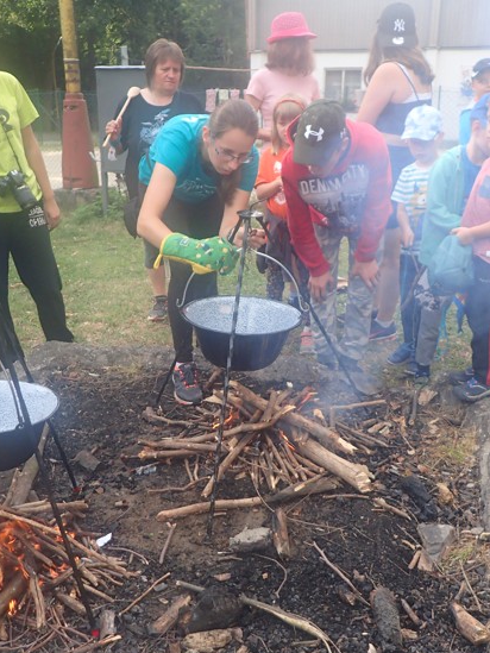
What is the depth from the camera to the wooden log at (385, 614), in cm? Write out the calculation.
Edges: (379, 585), (394, 650)
Actual size across the view ≈ 24.6 cm
Size in pixels = √((394 − 379)² + (650 − 585)²) = 67 px
Focal length ≈ 640 px
Depth = focal length × actual size ÷ size in pixels = 640 × 24.6 ÷ 67 = 235.0 cm
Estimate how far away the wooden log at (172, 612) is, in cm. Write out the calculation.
Edges: (190, 595), (152, 635)
Actual size across the view ≈ 20.5 cm
Size in pixels = √((190 − 152)² + (635 − 595)²) = 55 px
Depth = focal length × actual size ÷ size in pixels = 640 × 20.5 ÷ 55 = 238.5 cm
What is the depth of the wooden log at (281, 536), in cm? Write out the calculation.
Edges: (277, 508), (286, 559)
Actual size across the view ≈ 21.8 cm
Size in pixels = √((286 − 277)² + (559 − 508)²) = 52 px
Depth = focal length × actual size ÷ size in pixels = 640 × 21.8 ÷ 52 = 268.3 cm
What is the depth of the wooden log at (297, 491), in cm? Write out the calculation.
Edges: (264, 500), (337, 480)
Actual size across the view ≈ 36.5 cm
Size in pixels = √((337 − 264)² + (500 − 480)²) = 76 px
Depth = focal length × actual size ÷ size in pixels = 640 × 36.5 ÷ 76 = 307.4 cm
